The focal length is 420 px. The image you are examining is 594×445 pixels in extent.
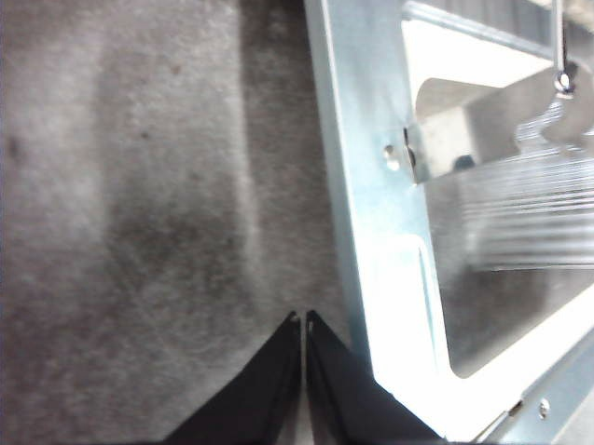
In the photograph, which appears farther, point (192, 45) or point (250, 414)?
point (192, 45)

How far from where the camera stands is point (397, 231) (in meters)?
0.107

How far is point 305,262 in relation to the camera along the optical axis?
14.8 cm

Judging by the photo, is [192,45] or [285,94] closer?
[192,45]

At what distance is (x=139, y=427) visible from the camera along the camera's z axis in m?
0.110

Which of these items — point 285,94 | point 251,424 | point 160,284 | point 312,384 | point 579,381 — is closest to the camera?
point 251,424

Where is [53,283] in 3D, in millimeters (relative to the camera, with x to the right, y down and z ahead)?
(-56, 14, 100)

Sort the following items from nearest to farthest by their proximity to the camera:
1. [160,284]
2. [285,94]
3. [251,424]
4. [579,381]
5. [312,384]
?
[251,424] < [312,384] < [160,284] < [285,94] < [579,381]

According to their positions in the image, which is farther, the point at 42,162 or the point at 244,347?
the point at 244,347

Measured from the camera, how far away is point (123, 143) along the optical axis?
111mm

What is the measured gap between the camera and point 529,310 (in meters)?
0.197

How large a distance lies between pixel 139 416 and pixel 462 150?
4.47 inches

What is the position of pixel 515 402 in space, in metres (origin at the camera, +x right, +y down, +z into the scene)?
(0.076, 0.063, 0.147)

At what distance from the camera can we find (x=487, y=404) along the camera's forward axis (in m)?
0.140

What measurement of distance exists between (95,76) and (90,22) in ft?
0.044

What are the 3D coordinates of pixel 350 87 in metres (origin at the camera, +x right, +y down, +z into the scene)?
(0.013, -0.032, 0.101)

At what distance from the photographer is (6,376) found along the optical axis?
0.093m

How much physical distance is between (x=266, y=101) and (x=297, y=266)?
0.186ft

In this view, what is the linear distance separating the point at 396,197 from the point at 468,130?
35 mm

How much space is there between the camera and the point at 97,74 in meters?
0.107

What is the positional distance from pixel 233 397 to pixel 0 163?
7.2 cm

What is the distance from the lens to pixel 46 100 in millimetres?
100

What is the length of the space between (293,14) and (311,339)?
11.2 centimetres
